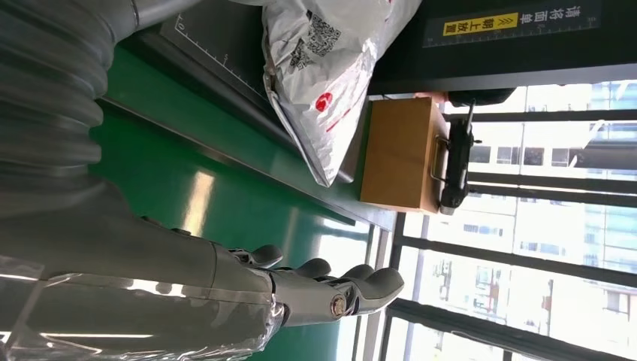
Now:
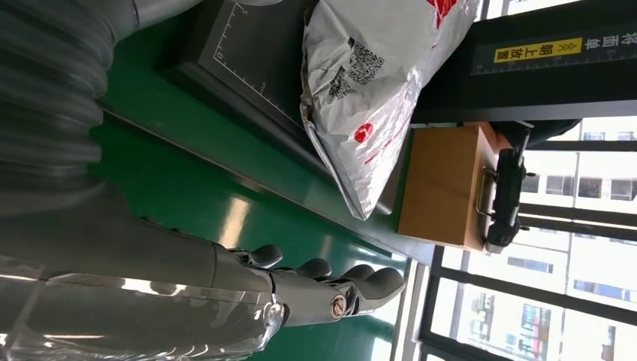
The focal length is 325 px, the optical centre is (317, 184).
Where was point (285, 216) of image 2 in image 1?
[252, 187]
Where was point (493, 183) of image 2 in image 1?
[446, 150]
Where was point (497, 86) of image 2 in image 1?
[446, 58]
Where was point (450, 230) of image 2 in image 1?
[407, 196]
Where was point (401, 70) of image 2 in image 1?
[357, 42]
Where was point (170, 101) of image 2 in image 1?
[133, 73]
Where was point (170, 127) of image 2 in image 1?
[135, 99]
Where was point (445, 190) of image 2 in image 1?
[403, 158]
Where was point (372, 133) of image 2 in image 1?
[332, 102]
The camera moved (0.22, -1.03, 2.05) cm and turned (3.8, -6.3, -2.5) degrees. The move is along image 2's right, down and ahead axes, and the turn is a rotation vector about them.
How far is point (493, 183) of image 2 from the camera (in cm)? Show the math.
Match in image 1: (446, 150)
Lens distortion: small
Corrected for the turn = (446, 150) rotated by (-3.8, 6.3, 2.5) degrees = (490, 177)
Disparity in y = 177 - 183 = -6 px, too small to triangulate
Depth by eye ~ 66.1 cm
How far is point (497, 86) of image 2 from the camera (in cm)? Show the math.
Match in image 1: (446, 58)
Lens distortion: small
Corrected for the turn = (446, 58) rotated by (-3.8, 6.3, 2.5) degrees = (491, 83)
Disparity in x = 491 - 497 = -6 px, too small to triangulate
Depth by eye ~ 42.8 cm
